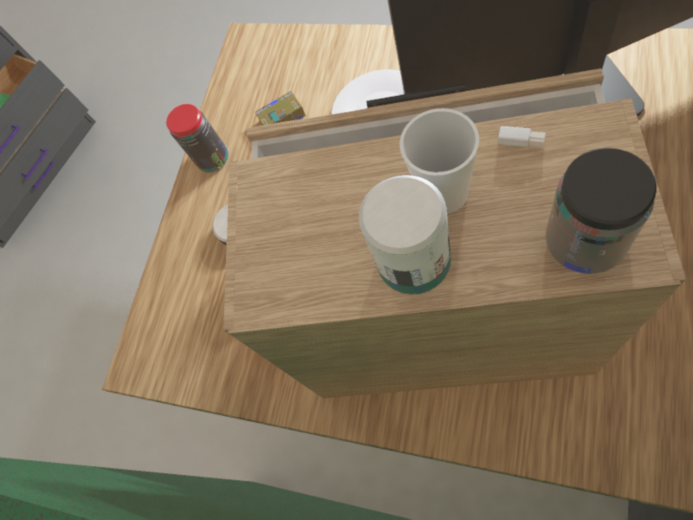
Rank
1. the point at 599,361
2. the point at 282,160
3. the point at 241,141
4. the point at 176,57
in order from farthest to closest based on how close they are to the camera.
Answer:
the point at 176,57 → the point at 241,141 → the point at 599,361 → the point at 282,160

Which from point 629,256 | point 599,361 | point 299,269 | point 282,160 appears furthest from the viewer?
point 599,361

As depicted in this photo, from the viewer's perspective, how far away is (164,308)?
1.09 m

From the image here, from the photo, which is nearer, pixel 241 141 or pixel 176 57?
pixel 241 141

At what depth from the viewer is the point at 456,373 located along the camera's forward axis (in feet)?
2.75

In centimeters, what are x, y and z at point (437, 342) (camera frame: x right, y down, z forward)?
(10.6, 9.6, 67.2)

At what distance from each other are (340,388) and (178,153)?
178.6 centimetres

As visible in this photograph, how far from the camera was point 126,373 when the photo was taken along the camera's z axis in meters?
1.06

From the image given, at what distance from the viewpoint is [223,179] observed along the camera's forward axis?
117.8cm

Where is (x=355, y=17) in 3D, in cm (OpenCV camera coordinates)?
(3.9, -104.6, 250.5)

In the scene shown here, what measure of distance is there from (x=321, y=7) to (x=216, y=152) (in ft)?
5.56

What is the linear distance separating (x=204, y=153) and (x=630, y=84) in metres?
0.81

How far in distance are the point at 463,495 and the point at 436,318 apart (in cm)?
131.6

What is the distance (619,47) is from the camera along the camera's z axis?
0.98m

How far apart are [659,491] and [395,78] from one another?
850 millimetres

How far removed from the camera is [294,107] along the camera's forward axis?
117.2 centimetres

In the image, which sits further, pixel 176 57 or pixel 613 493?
pixel 176 57

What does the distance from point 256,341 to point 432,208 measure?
262mm

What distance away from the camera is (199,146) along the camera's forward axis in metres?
1.10

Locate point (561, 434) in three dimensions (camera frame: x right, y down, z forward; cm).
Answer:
(32.4, 26.3, 87.3)

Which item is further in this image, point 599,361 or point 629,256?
point 599,361

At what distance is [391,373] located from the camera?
81.1 cm

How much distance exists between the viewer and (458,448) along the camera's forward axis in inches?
35.21
